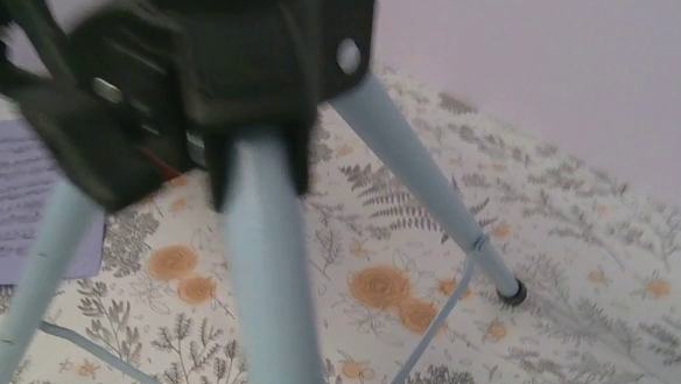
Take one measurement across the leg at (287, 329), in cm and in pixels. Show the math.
Actual size: about 1.3 cm
Opposite edges: (239, 336), (316, 326)
Size in pixels = sqrt((316 - 239)^2 + (336 - 326)^2) = 78 px
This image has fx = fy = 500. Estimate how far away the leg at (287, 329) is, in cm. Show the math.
Depth = focal length * actual size / size in pixels = 500 * 1.3 / 78 = 8.3 cm
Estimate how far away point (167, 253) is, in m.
0.43
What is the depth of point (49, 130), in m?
0.08
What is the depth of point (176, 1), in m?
0.08
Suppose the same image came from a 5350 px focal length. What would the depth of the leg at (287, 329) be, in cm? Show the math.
Depth = focal length * actual size / size in pixels = 5350 * 1.3 / 78 = 89.2 cm
